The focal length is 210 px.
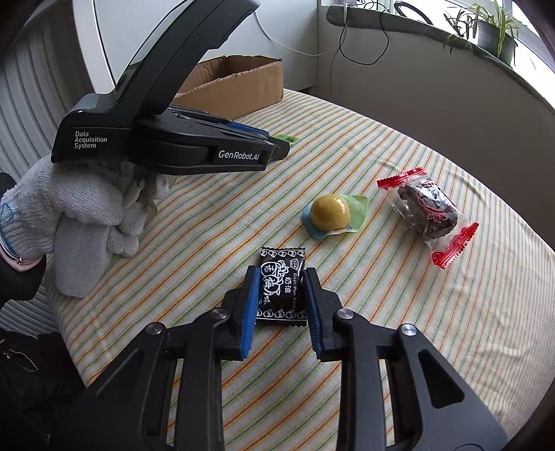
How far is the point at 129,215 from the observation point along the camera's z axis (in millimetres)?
118

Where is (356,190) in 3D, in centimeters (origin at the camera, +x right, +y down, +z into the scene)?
(6.5, -2.4, 16.9)

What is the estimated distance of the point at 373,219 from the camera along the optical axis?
0.15 metres

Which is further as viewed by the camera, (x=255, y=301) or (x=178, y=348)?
(x=255, y=301)

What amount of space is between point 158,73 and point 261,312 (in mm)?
129

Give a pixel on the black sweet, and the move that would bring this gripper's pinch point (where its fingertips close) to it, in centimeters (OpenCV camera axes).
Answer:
[282, 284], offset (0.1, 0.0, -1.3)

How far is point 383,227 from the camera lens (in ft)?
0.48

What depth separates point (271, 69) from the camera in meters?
0.23

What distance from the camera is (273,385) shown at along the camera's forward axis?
3.49 inches

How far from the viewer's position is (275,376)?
92mm

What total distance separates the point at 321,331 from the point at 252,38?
1.941 ft

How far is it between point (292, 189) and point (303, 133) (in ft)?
0.29

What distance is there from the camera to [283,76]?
0.54 metres

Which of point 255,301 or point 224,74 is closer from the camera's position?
point 255,301

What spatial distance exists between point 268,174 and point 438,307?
0.17m

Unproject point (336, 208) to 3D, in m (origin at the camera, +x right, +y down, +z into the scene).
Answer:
(0.038, -0.007, 0.139)

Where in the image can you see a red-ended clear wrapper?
(428, 211)

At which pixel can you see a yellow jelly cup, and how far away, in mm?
(331, 216), 138 mm

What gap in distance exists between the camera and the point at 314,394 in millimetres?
84

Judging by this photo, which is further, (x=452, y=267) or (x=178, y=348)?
(x=452, y=267)
